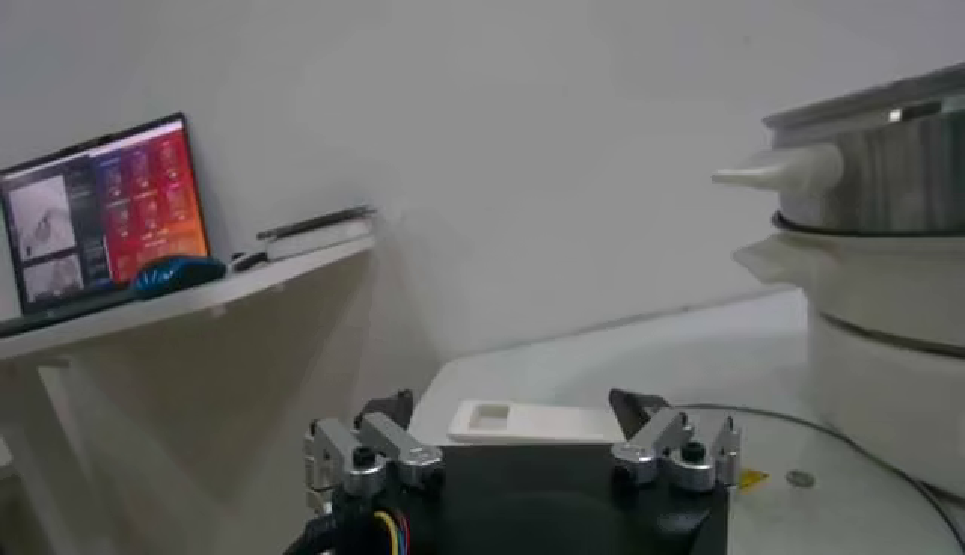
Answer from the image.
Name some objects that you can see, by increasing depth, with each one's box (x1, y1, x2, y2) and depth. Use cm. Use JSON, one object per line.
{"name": "yellow object", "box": [739, 469, 769, 490], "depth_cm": 31.0}
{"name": "blue computer mouse", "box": [131, 255, 226, 299], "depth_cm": 48.4}
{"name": "laptop", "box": [0, 113, 210, 336], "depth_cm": 76.6}

